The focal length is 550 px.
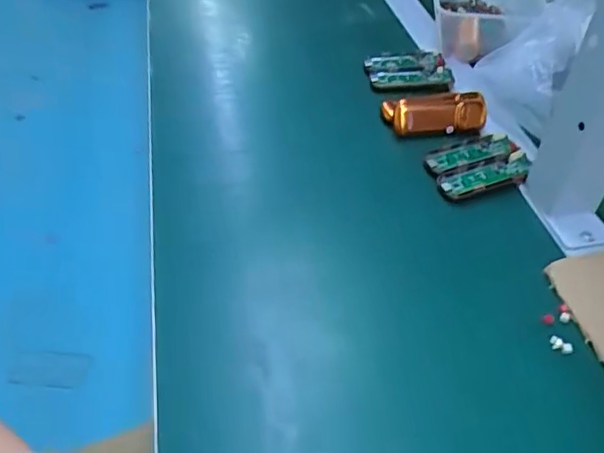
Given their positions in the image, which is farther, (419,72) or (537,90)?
(419,72)

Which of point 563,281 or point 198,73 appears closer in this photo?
point 563,281

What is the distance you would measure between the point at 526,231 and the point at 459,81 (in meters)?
0.203

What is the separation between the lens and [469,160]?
468mm

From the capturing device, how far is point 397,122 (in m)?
0.504

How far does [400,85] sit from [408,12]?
0.731 meters

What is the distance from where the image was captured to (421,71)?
562mm

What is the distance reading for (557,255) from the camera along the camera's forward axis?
403 millimetres

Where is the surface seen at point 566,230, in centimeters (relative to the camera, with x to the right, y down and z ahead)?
(19.9, 0.3, 42.4)

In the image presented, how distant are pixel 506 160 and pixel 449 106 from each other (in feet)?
0.241

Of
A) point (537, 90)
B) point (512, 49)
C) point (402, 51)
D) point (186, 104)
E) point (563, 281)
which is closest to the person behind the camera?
point (563, 281)

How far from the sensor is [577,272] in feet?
1.306

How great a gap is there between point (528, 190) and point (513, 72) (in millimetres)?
128

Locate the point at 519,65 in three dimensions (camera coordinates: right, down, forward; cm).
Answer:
(19.8, -14.7, 50.9)

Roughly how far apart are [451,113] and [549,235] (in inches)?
5.80

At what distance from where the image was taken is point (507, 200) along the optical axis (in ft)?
1.438

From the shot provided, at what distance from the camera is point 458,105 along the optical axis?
1.625 ft

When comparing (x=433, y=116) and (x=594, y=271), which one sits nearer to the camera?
(x=594, y=271)

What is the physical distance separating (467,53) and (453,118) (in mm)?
121

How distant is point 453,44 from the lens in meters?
0.586

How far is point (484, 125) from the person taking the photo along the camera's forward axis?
19.82 inches

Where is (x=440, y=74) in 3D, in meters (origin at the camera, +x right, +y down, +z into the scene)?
(0.138, -0.152, 0.555)

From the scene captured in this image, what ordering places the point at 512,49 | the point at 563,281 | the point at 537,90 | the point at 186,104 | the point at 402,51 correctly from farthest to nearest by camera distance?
the point at 186,104 > the point at 402,51 > the point at 512,49 > the point at 537,90 > the point at 563,281
